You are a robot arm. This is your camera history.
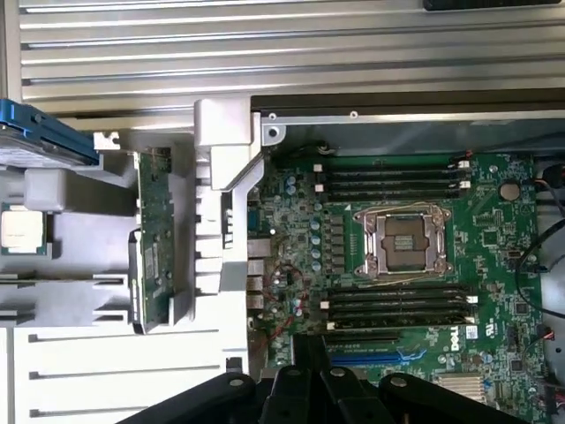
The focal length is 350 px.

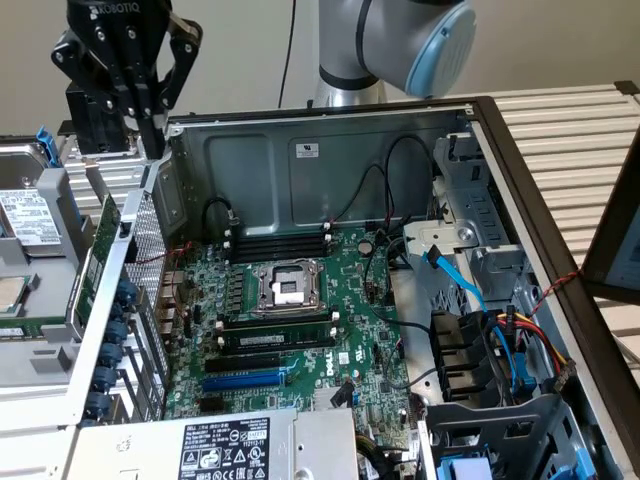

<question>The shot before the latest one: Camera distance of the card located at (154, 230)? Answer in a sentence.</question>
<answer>By my estimate, the card located at (154, 230) is 309 millimeters from the camera.</answer>
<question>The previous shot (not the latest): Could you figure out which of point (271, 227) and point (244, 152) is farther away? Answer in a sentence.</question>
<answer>Comparing point (271, 227) with point (244, 152), the object at greater depth is point (271, 227).</answer>
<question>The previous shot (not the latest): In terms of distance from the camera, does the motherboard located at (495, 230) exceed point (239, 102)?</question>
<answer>yes</answer>
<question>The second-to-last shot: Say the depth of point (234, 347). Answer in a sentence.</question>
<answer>Seen from the camera, point (234, 347) lies at a depth of 207 millimeters.</answer>
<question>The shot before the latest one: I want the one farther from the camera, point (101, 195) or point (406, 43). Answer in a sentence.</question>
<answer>Between point (101, 195) and point (406, 43), the object deeper in the scene is point (406, 43).</answer>
